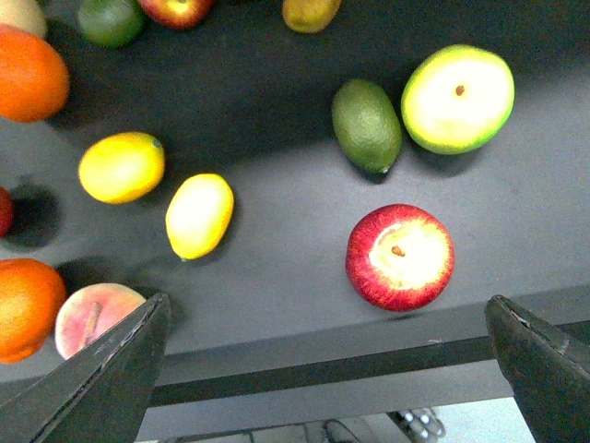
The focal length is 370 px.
<question>Which side of the lemon is its near side to the gripper, left or right, as the camera sees it?
Options: right | left</question>
<answer>right</answer>
<question>Is the lemon's pixel x-coordinate greater than half the image width?
Options: no | yes</question>
<answer>no</answer>
